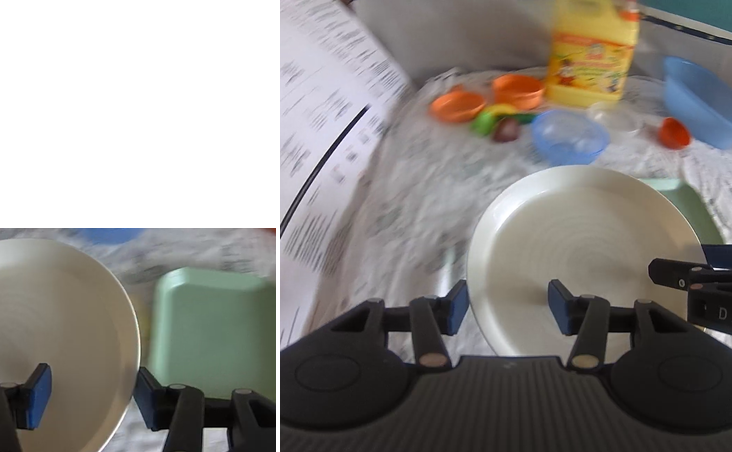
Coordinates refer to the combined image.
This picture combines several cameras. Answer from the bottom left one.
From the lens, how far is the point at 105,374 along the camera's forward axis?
6.05 inches

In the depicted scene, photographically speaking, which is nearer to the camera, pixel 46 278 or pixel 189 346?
pixel 46 278

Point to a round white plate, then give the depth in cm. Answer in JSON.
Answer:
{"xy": [15, 340], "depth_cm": 17.3}

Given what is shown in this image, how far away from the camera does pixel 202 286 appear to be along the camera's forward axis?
1.014 feet

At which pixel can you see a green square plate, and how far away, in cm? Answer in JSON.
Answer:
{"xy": [222, 332], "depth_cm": 28.5}

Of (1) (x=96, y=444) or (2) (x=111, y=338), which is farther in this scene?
(2) (x=111, y=338)

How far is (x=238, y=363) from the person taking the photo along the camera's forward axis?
27.1cm

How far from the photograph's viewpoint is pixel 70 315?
0.568 feet

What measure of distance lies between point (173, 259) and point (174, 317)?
0.244ft

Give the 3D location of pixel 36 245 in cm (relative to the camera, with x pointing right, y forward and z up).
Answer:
(-6.5, 18.0, 6.1)

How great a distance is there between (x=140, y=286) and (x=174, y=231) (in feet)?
0.306

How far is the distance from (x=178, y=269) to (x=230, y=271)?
0.218ft

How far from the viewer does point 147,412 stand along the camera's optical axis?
11.4cm

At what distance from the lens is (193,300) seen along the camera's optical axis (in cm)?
30.1

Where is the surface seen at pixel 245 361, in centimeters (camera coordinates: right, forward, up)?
(10.2, 27.2, -2.2)

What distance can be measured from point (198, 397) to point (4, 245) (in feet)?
0.528

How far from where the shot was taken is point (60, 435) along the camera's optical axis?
14.4cm

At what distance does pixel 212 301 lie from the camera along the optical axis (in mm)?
301

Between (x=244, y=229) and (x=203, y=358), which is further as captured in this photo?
(x=244, y=229)
